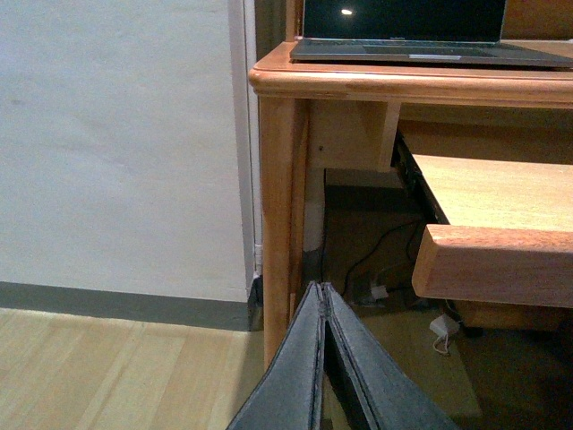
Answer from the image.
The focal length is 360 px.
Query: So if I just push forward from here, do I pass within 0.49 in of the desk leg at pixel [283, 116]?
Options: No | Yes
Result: No
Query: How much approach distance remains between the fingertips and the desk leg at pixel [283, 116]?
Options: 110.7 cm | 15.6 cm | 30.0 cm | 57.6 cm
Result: 30.0 cm
